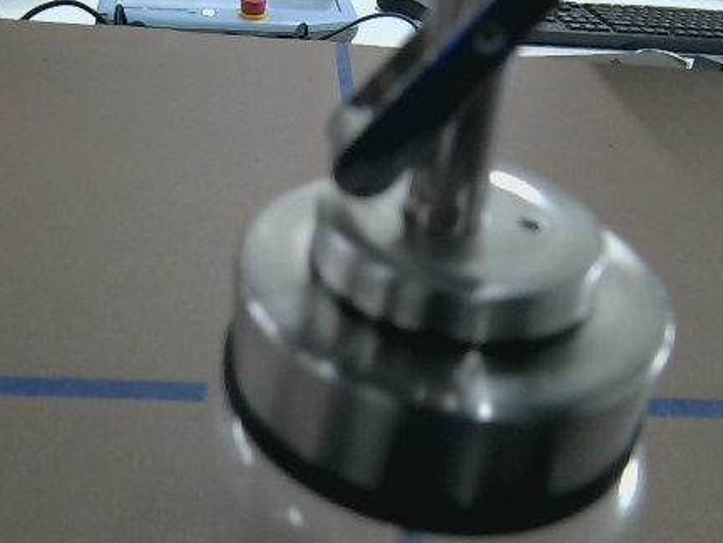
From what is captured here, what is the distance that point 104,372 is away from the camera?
0.985ft

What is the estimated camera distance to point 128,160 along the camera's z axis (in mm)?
438

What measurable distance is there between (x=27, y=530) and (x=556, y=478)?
0.165m

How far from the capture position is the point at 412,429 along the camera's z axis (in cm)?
17.3

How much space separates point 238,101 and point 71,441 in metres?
0.305

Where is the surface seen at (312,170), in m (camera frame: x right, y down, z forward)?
(-0.029, -0.060, 0.456)

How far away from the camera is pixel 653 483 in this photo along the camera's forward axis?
0.960 ft

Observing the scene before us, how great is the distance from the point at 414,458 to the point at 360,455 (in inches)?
0.49

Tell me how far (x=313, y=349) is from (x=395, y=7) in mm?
925

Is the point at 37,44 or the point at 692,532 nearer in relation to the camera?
the point at 692,532

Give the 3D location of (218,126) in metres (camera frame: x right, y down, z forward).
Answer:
(-0.090, -0.091, 0.486)

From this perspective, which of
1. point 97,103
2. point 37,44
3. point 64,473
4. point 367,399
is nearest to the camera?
point 367,399

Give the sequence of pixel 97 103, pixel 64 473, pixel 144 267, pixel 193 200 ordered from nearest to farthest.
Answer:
1. pixel 64 473
2. pixel 144 267
3. pixel 193 200
4. pixel 97 103

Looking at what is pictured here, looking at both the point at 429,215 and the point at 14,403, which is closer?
the point at 429,215

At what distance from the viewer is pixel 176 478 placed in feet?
0.869

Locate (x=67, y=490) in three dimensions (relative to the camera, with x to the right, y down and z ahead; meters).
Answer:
(-0.099, 0.073, 0.254)

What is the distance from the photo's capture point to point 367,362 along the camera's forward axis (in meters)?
0.178

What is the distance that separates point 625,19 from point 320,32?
17.78 inches

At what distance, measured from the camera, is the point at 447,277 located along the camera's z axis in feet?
0.591

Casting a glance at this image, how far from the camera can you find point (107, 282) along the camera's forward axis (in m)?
0.346

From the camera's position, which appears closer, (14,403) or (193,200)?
(14,403)

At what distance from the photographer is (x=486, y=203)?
0.197m

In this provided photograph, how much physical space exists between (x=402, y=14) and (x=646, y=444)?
82.6cm
